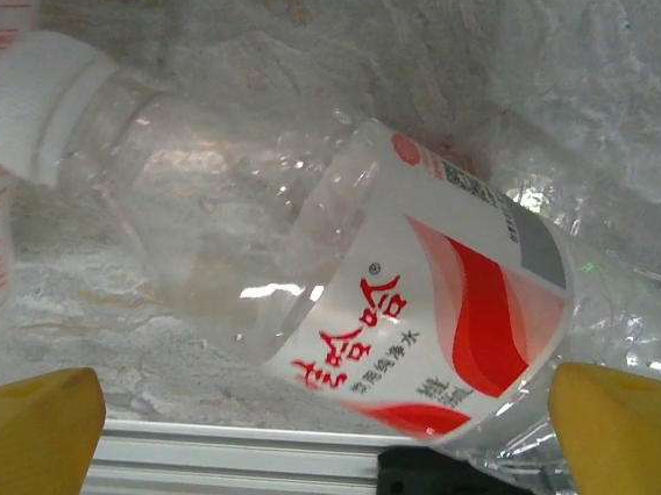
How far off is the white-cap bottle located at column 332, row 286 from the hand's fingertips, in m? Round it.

0.02

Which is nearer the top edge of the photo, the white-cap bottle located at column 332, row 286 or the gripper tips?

the white-cap bottle located at column 332, row 286

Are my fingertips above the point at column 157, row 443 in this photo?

yes

